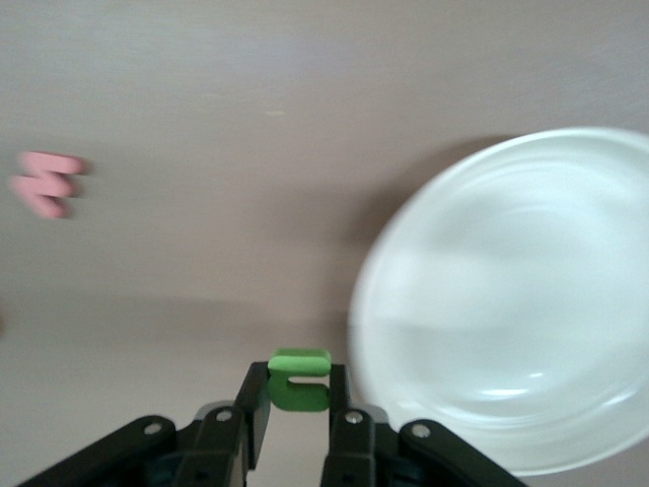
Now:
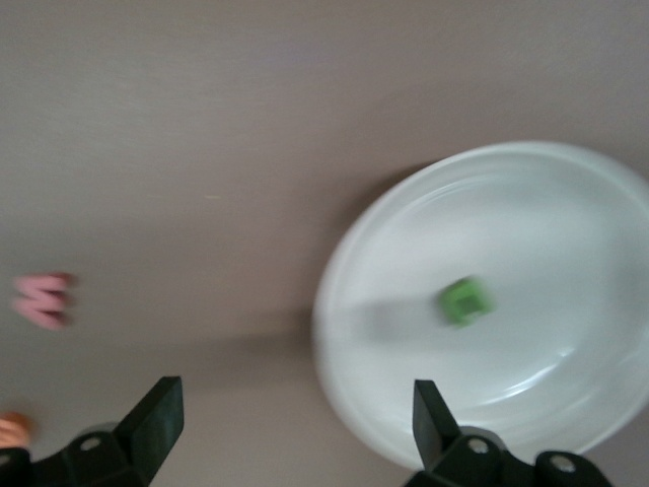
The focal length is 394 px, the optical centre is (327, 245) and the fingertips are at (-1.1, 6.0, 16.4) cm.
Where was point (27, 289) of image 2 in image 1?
[32, 166]
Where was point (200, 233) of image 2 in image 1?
[248, 149]
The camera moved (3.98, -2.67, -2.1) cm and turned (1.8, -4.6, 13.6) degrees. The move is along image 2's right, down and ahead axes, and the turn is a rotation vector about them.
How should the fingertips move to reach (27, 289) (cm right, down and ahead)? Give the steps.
In image 1: (32, 166)
Lens distortion: small
With the camera's turn undone = (32, 166) rotated by (-1.8, 4.6, -13.6) degrees = (71, 246)
Disparity in x = 71 − 27 = 44 px
Pixels from centre = 71 − 327 = -256 px
Depth = (focal length × move right − pixels from centre × move ahead) / disparity = (394 × 3.98 − (-256) × (-2.1)) / 44 = (1568.12 − 537.6) / 44 = 1030.52 / 44 = 23.4 cm
Right of the camera ≈ -18.1 cm
Down from the camera ≈ 2.7 cm
From the fingertips = (right, down, depth) − fingertips = (-18.1, 2.7, 23.4) − (-1.1, 6.0, 16.4) = (-17.0, -3.3, 7.0) cm
Would closing now pinch that exact spot? no
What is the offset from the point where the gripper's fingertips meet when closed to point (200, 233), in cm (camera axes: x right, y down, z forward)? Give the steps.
In image 1: (248, 149)
Lens distortion: small
With the camera's turn undone = (248, 149) rotated by (-1.8, 4.6, -13.6) degrees = (262, 180)
Disparity in x = 262 − 200 = 62 px
Pixels from centre = 262 − 327 = -65 px
Depth = (focal length × move right − pixels from centre × move ahead) / disparity = (394 × 3.98 − (-65) × (-2.1)) / 62 = (1568.12 − 136.5) / 62 = 1431.62 / 62 = 23.1 cm
Right of the camera = (x − centre x) × depth / focal length = (200 − 327) × 23.1 / 394 = -7.4 cm
Down from the camera = (y − centre y) × depth / focal length = (233 − 245) × 23.1 / 394 = -0.7 cm
From the fingertips = (right, down, depth) − fingertips = (-7.4, -0.7, 23.1) − (-1.1, 6.0, 16.4) = (-6.3, -6.7, 6.7) cm
Would closing now pinch that exact spot? no
